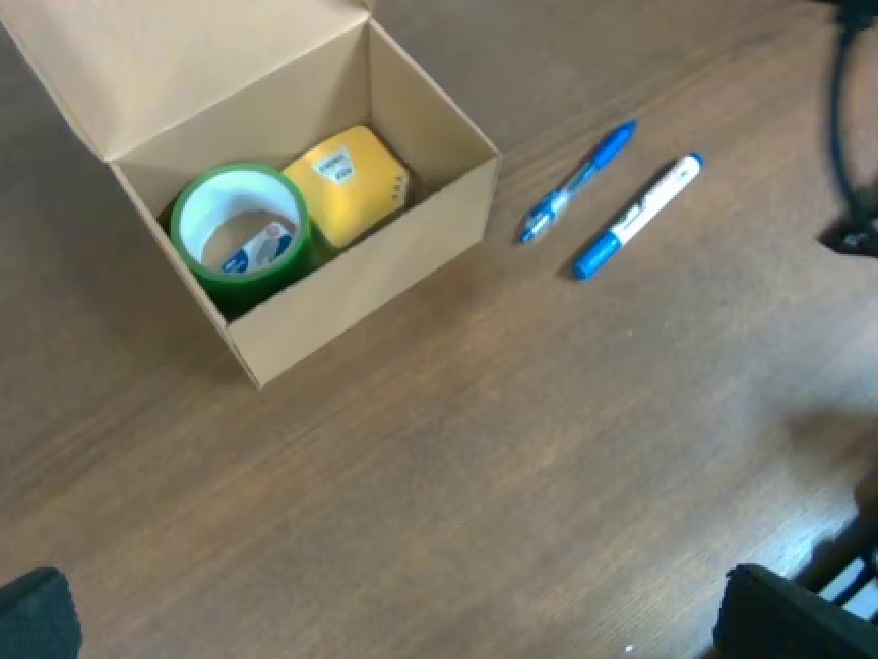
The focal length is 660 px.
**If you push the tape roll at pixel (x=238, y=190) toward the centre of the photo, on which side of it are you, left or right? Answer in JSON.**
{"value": "left"}

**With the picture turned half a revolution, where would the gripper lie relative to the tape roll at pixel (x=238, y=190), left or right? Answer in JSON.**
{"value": "left"}

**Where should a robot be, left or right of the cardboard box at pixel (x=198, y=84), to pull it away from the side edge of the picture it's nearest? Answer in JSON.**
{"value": "right"}

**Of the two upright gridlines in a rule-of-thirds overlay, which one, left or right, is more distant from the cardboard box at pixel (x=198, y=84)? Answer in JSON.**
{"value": "right"}

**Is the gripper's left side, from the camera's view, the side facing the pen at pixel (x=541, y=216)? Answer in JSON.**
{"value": "no"}

